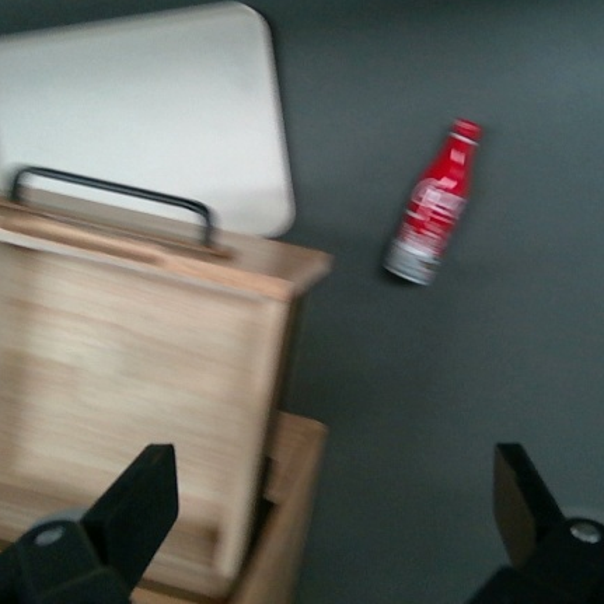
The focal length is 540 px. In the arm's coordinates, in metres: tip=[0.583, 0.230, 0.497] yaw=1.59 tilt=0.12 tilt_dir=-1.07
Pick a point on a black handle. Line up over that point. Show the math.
Black handle: pixel (16, 184)
Going straight down, the gripper lands at: (400, 237)
Offset right in the image ≈ -0.289 m
Offset up in the image ≈ 0.076 m
Image right, in the arm's axes = (cos(yaw), sin(yaw)) = (cos(1.59), sin(1.59)) = (-0.019, 1.000)
Image up, in the arm's axes = (-sin(yaw), cos(yaw)) = (-1.000, -0.019)
Move = offset right × image right + offset up × image up = -0.289 × (-0.019, 1.000) + 0.076 × (-1.000, -0.019) = (-0.071, -0.290) m
Goal = tip + move = (0.583, 0.230) + (-0.071, -0.290) = (0.512, -0.060) m
Length of the move = √((-0.071)² + (-0.290)²) = 0.299 m
Already lined up (within 0.02 m)? 0.299 ≥ 0.02, so no
